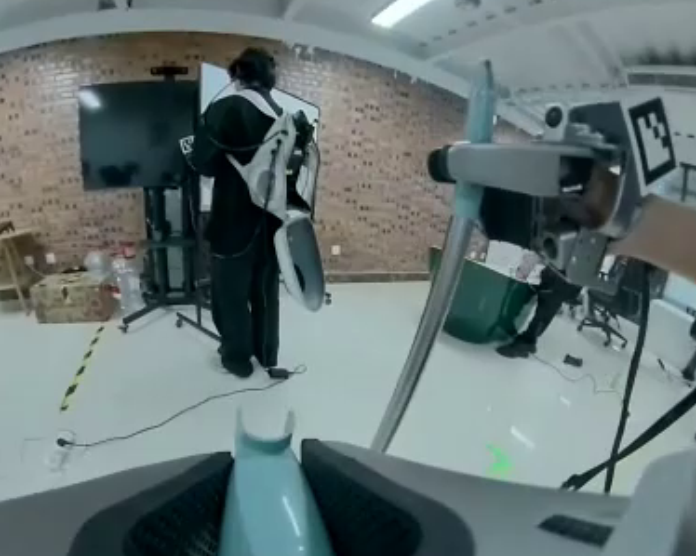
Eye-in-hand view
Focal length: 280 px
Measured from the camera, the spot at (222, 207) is 1.06 m away.
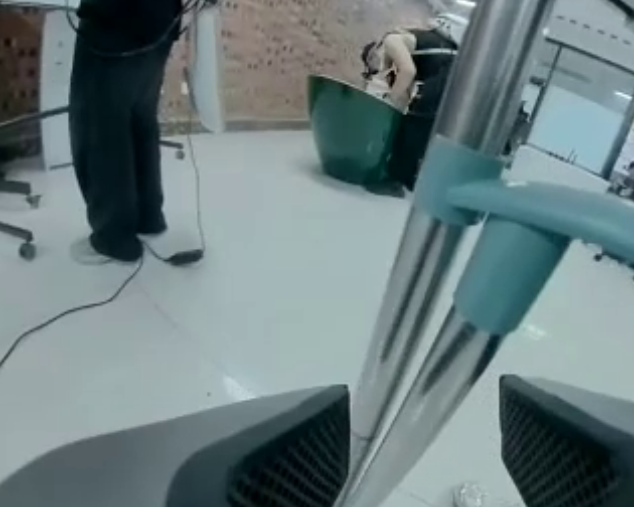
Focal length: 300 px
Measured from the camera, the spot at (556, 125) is 4.21 m away.
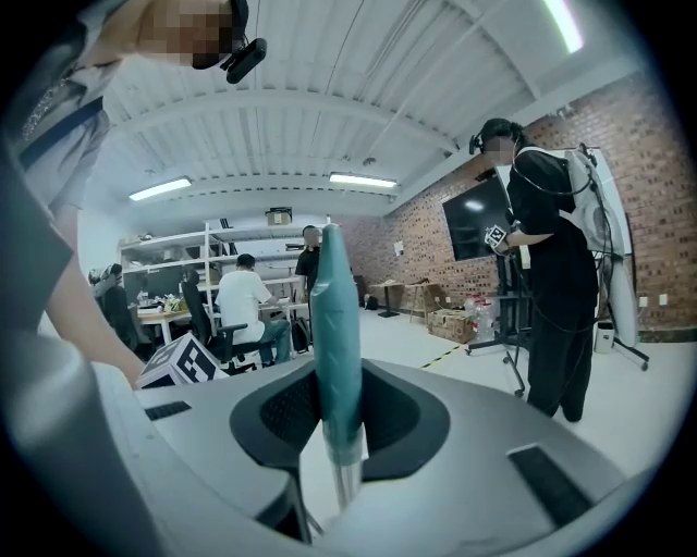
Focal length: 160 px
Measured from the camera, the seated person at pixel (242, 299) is 1.32 m away.
